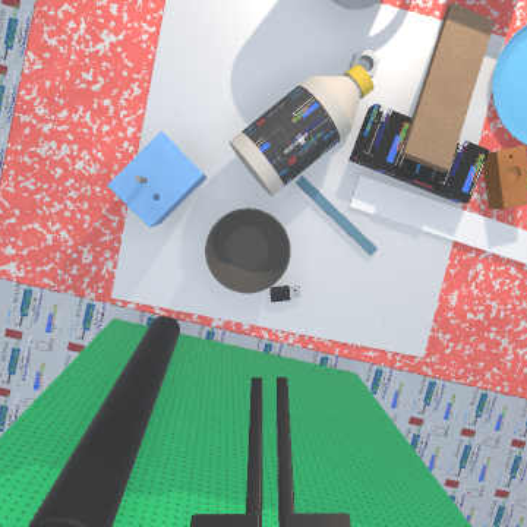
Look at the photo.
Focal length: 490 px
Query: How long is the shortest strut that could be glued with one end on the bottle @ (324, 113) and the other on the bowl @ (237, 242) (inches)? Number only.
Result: 0.7
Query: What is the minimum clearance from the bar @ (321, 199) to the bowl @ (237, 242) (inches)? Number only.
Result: 2.0
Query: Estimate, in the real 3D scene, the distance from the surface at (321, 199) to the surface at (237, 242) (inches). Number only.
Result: 3.9
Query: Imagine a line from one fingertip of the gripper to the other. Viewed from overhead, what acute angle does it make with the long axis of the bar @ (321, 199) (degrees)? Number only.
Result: 44
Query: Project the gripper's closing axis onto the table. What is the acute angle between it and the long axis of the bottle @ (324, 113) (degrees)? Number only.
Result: 38
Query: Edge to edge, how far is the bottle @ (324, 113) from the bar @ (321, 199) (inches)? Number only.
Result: 0.6
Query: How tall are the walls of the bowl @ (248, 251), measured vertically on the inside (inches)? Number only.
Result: 1.3
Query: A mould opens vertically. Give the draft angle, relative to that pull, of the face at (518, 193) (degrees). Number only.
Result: 90
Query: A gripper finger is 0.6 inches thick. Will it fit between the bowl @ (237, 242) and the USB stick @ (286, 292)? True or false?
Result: True
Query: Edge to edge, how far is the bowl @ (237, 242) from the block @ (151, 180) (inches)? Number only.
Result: 1.5
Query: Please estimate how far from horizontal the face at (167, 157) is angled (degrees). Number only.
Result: 0
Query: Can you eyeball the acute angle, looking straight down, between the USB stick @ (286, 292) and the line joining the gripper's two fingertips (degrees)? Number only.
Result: 5
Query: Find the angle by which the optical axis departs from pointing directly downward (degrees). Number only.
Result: 9
